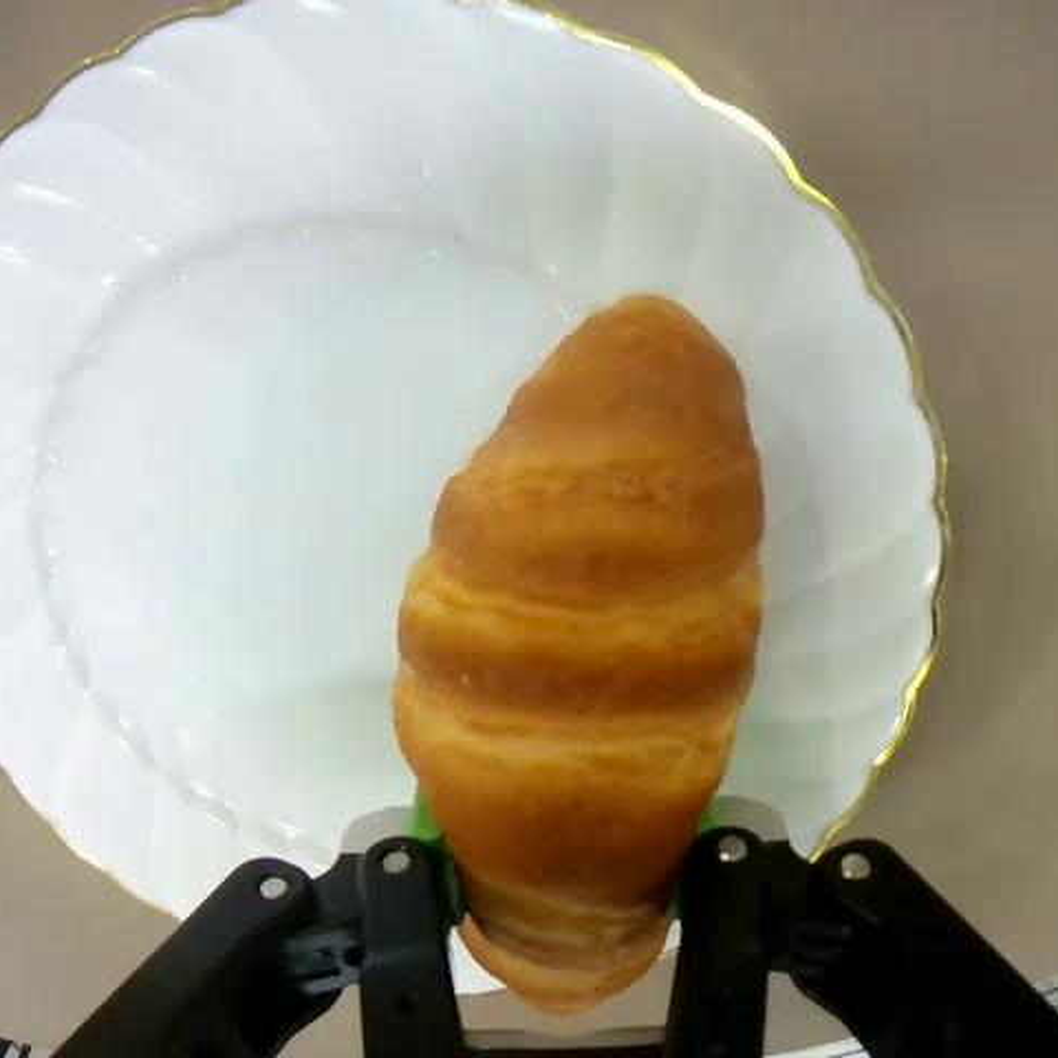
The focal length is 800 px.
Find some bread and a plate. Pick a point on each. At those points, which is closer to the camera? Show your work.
Bread: pixel (580, 642), depth ≈ 10.1 cm
Plate: pixel (153, 439), depth ≈ 13.4 cm
Compare the depths: 10.1 < 13.4
Closer to the camera: bread
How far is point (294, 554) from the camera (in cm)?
14.1
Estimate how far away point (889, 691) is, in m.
0.14
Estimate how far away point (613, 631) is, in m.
0.10
